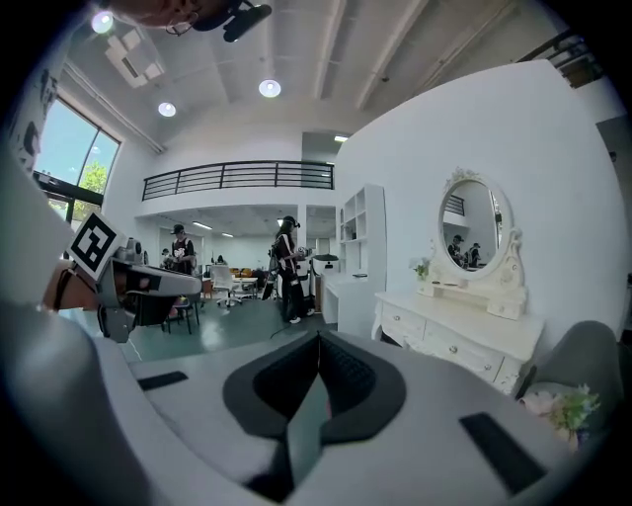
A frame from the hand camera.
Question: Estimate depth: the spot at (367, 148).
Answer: About 1.96 m.

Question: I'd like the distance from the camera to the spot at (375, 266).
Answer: About 1.63 m.

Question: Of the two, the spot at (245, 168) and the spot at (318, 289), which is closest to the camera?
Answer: The spot at (318, 289).

